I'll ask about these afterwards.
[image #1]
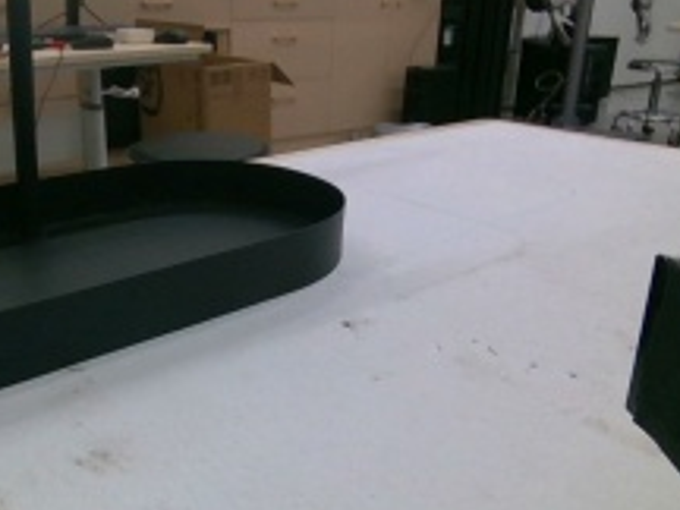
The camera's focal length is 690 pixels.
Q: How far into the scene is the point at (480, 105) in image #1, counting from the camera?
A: Approximately 1547mm.
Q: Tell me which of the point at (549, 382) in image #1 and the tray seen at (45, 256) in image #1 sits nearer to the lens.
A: The point at (549, 382) in image #1.
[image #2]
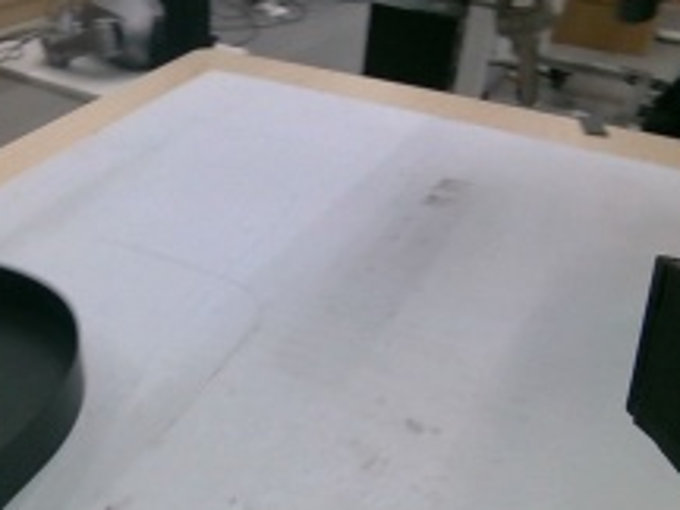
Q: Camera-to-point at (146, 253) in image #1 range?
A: Approximately 363mm.
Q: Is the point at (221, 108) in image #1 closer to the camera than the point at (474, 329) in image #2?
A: Nope.
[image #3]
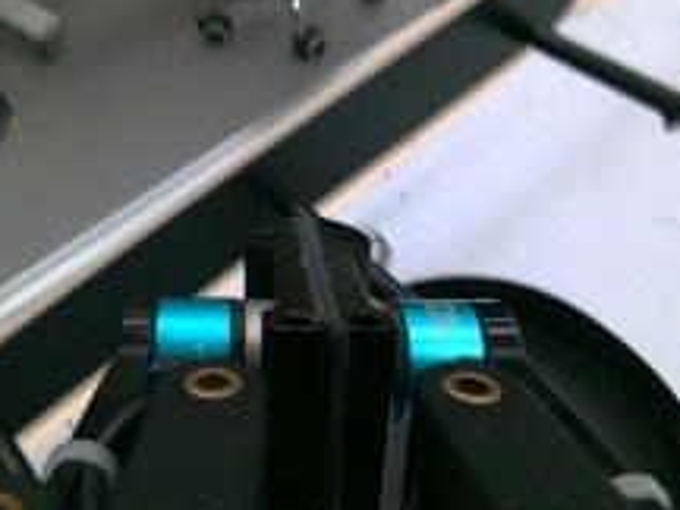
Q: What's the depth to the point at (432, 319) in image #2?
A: Approximately 406mm.
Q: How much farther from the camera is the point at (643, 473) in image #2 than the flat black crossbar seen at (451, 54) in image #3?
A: 185mm.
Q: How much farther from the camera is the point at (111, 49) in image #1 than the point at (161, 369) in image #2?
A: 1204mm.
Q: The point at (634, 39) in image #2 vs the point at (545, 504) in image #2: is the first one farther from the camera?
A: Yep.
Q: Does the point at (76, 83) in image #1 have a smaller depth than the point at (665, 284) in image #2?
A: Nope.
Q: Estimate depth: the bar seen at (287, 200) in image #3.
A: Approximately 132mm.
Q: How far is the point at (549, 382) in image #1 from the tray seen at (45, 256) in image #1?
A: Approximately 251mm.
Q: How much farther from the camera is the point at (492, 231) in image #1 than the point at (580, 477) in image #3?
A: 366mm.
